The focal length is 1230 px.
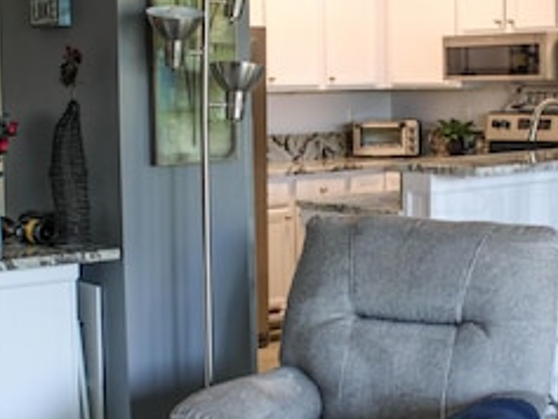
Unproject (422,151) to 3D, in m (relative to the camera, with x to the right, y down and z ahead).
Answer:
(0.91, -0.36, 7.75)

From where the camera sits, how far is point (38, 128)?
4329 millimetres

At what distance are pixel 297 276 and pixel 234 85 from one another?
0.65m

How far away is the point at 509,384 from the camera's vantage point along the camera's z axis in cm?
330

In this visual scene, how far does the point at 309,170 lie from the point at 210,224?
2.68 m

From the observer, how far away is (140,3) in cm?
389

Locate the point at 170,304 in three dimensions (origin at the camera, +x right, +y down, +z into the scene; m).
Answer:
(-0.35, 0.31, 4.05)

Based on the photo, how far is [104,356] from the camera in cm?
404

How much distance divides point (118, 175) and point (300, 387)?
0.92 metres

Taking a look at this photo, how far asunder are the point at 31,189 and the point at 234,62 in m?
0.99

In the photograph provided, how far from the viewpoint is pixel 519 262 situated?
3401mm

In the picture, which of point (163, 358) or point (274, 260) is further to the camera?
point (274, 260)

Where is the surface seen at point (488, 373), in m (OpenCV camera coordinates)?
(0.57, 0.44, 3.32)

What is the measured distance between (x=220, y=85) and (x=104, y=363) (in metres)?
0.98

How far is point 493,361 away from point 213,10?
1.49 metres

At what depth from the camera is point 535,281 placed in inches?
133

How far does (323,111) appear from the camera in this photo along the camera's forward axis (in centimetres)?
770

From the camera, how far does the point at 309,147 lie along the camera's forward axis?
759 cm

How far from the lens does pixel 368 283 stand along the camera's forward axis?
3.57 m
